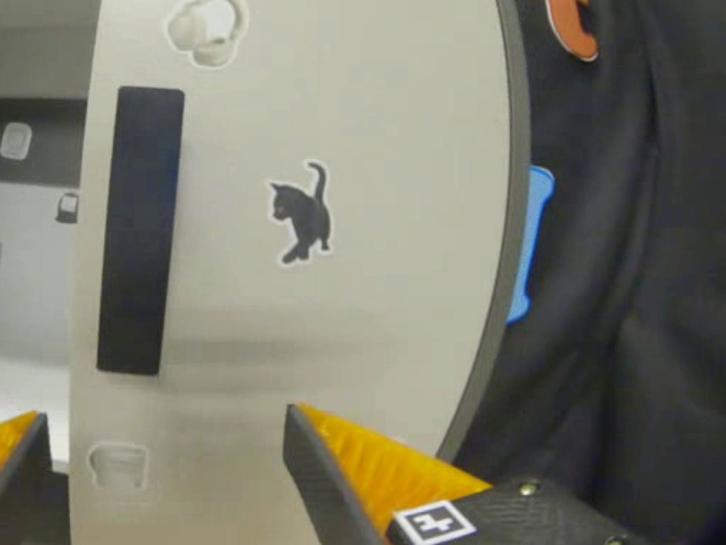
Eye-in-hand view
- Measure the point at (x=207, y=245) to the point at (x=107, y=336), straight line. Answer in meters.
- approx 0.069 m
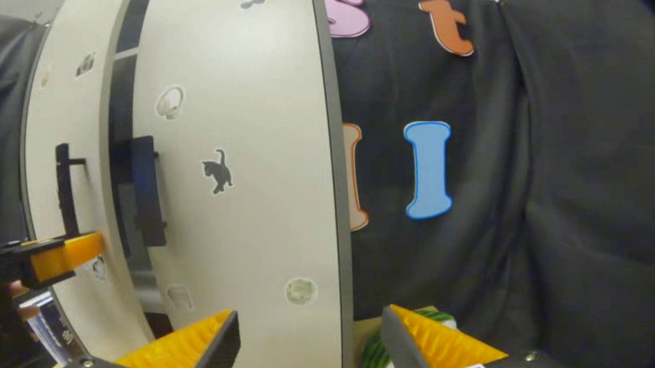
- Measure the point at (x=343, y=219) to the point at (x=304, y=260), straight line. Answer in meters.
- approx 0.070 m
